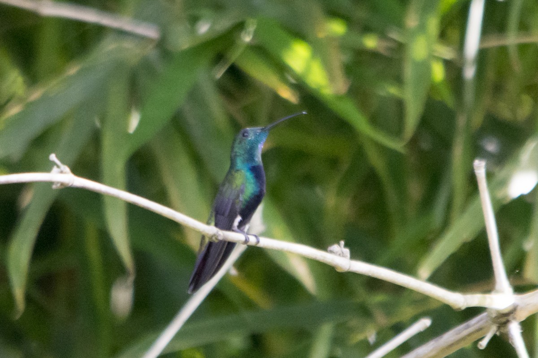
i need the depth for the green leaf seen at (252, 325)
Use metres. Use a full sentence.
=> From where the picture was taken, the green leaf seen at (252, 325) is about 0.604m away.
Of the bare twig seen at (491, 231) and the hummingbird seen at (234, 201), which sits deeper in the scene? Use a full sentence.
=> Seen from the camera, of the bare twig seen at (491, 231) and the hummingbird seen at (234, 201) the further one is the hummingbird.
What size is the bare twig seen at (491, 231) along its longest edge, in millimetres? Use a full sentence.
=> In real life, the bare twig seen at (491, 231) is about 61mm long.
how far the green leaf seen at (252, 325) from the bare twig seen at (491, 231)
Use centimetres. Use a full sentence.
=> As the crow flies, the green leaf seen at (252, 325) to the bare twig seen at (491, 231) is 22.6cm.
